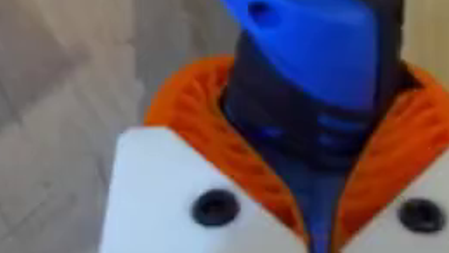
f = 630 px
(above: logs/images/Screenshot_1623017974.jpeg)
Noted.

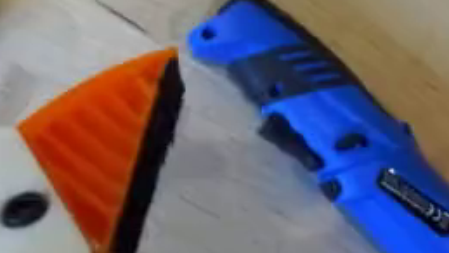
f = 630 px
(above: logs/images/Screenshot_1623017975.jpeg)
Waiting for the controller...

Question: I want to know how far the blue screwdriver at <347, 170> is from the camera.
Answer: 302 mm

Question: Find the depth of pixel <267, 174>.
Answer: 332 mm

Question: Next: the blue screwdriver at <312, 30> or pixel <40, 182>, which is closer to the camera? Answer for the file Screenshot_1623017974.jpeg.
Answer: the blue screwdriver at <312, 30>

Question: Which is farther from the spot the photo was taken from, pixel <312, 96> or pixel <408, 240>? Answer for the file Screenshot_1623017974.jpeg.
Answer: pixel <312, 96>

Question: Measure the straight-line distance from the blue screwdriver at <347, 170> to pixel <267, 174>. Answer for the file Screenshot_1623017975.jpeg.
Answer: 47 mm

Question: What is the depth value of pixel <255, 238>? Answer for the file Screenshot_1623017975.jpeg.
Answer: 327 mm

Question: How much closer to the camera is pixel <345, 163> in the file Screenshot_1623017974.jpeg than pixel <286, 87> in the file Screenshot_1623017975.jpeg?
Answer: 150 mm

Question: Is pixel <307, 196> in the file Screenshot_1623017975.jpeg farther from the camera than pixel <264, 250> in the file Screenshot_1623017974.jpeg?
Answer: yes

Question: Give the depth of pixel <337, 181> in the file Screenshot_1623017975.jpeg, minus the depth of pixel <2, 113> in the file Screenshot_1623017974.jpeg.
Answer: 108 mm

